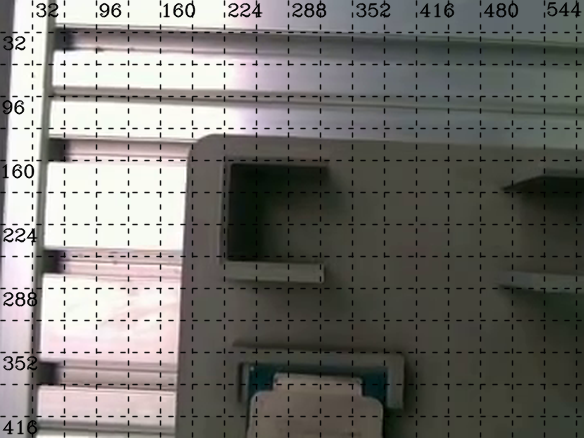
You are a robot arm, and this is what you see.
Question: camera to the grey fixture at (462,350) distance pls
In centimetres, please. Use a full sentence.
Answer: From the viewpoint of this photo, the grey fixture at (462,350) is 22.0cm away.

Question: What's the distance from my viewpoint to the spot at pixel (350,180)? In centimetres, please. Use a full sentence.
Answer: The image puts the spot at pixel (350,180) at a depth of 22.3cm.

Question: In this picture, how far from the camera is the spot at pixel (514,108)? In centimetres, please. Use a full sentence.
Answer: From the lens, the spot at pixel (514,108) is about 23.1cm away.

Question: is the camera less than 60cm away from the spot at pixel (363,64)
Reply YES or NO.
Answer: YES

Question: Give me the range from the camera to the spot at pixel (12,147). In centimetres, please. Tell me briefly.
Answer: The depth of the spot at pixel (12,147) is 23.1cm.

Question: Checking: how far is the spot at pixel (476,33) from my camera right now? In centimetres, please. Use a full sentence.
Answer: Judging by eye, the spot at pixel (476,33) is 23.1cm from the camera.

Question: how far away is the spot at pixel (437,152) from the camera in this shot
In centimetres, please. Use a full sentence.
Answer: The spot at pixel (437,152) appears at a camera distance of 22.3cm.

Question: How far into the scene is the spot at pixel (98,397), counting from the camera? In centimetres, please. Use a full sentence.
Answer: Judging by eye, the spot at pixel (98,397) is 22.9cm from the camera.

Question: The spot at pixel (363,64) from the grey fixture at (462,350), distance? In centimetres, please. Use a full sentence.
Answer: In the real scene, the spot at pixel (363,64) and the grey fixture at (462,350) are separated by 10.6cm, point to point.

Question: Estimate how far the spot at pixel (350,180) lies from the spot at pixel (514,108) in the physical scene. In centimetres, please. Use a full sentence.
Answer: The vector from the spot at pixel (514,108) to the spot at pixel (350,180) has a length of 6.5cm.

